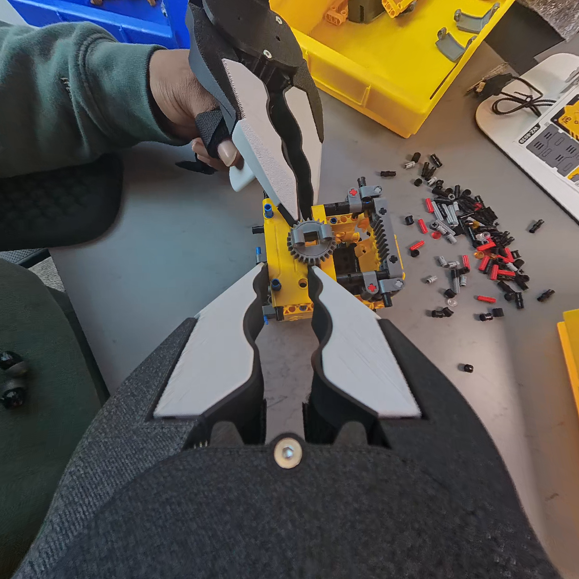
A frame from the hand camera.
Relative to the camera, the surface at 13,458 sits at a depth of 0.159 m.
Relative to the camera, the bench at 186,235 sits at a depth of 0.270 m.
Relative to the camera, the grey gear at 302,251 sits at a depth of 0.146 m.
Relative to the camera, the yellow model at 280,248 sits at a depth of 0.155 m.
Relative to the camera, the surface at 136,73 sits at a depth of 0.190 m.
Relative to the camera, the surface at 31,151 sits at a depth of 0.230 m.
